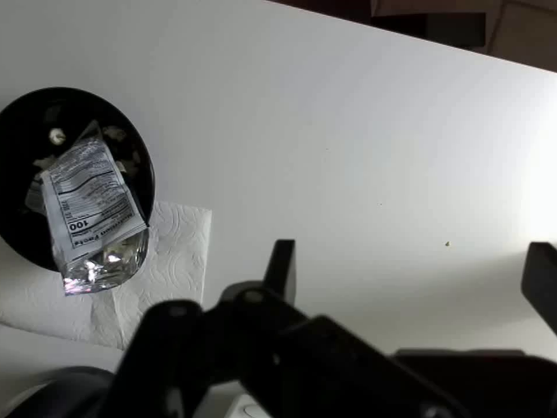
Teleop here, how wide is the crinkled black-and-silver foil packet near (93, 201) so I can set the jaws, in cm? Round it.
8
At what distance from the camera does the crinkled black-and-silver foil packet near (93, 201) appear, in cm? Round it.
42
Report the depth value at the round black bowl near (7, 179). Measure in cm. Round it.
45
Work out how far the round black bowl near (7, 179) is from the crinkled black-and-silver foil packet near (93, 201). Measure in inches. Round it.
5
